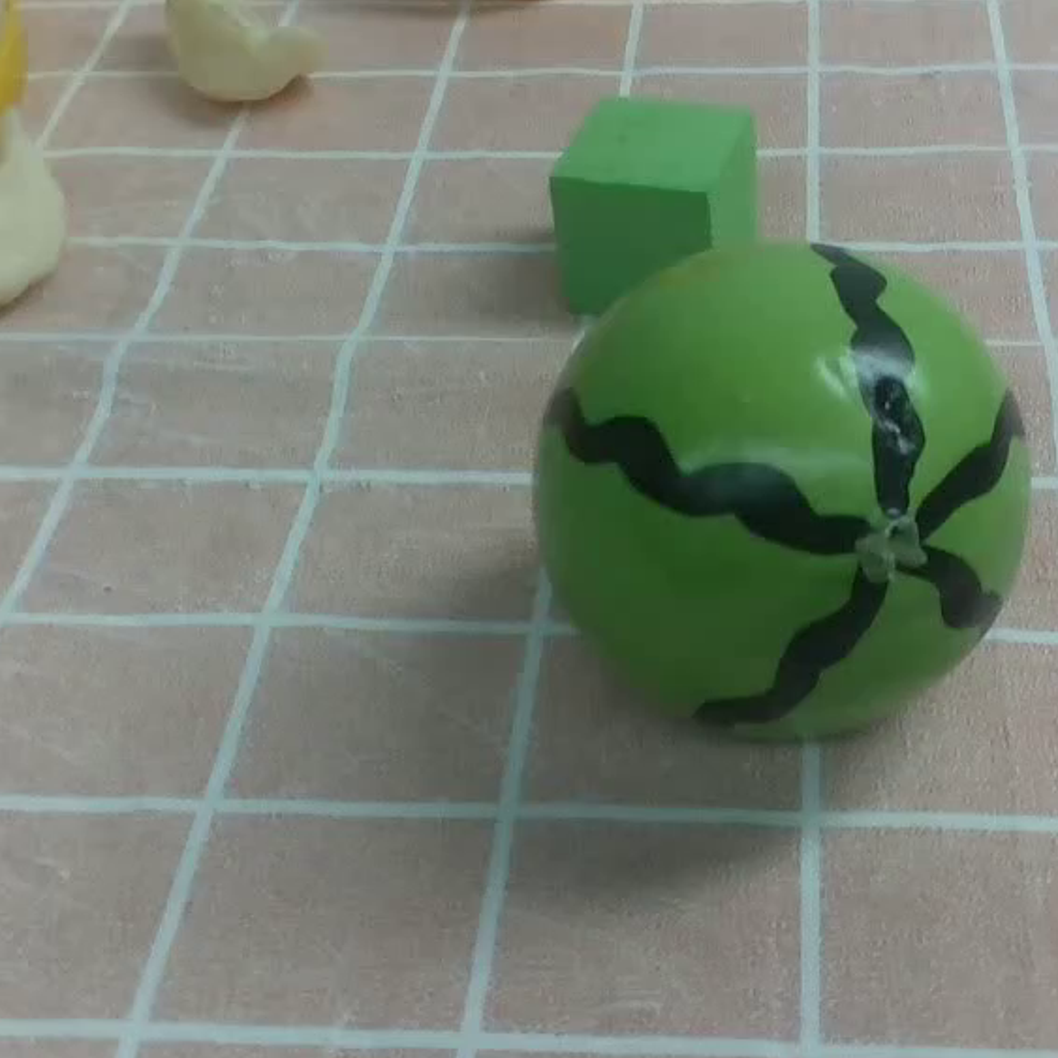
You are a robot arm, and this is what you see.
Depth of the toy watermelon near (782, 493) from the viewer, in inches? 9.2 inches
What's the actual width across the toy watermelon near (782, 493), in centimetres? 7.4 centimetres
